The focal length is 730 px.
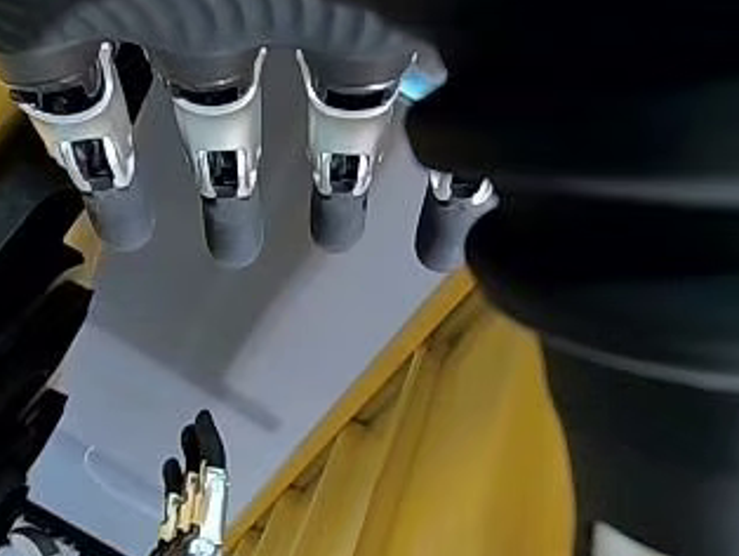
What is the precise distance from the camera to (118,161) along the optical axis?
15.6cm

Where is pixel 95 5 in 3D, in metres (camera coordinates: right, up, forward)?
(-0.033, 0.032, 0.092)

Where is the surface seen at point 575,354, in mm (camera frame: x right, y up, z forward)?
(17, -7, 66)

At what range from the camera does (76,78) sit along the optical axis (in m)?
0.121

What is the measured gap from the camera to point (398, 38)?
0.100m

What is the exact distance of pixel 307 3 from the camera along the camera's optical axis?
0.291 feet

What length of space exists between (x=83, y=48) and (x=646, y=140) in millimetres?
85

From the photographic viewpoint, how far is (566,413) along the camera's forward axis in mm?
72

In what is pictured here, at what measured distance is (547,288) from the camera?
0.213 ft

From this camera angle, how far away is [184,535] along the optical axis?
1.201ft

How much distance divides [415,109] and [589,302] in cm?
2.5

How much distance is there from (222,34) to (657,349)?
64 millimetres

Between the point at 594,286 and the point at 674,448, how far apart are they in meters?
0.015

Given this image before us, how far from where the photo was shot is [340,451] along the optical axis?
76.0cm

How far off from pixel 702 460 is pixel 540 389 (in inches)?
14.23

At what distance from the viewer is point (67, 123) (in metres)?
0.138

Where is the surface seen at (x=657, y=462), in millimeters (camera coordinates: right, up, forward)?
(24, -16, 63)
